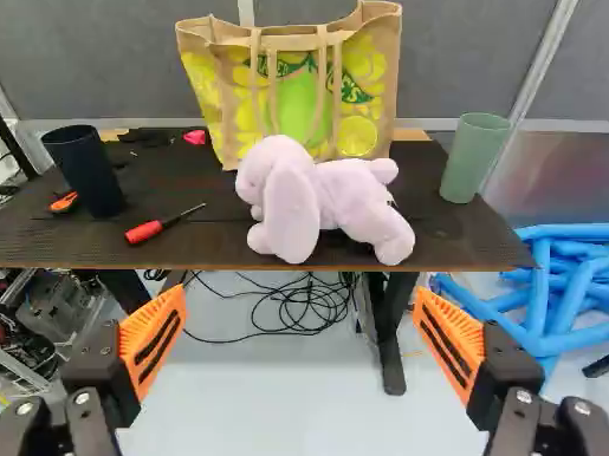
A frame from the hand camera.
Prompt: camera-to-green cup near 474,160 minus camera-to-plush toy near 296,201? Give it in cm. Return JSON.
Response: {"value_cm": 14.1}

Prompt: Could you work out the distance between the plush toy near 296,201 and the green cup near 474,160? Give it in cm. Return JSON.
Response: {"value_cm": 37.9}

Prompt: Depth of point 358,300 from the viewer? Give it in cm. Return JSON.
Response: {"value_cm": 115.6}

